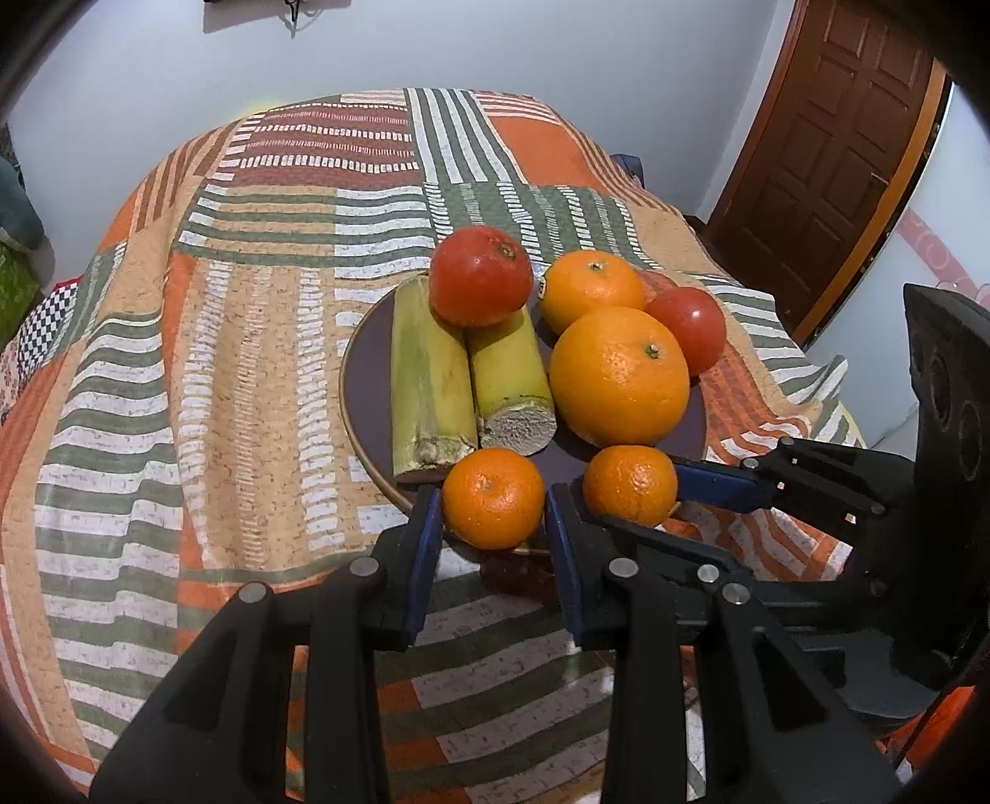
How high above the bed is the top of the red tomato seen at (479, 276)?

about 6.6 cm

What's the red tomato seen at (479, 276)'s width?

about 4.4 cm

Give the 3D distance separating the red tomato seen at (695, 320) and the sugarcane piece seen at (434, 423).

about 13.9 cm

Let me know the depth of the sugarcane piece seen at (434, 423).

about 13.4 cm

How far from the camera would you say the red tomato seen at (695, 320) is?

about 17.4 cm

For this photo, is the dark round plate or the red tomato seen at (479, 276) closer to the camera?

the red tomato

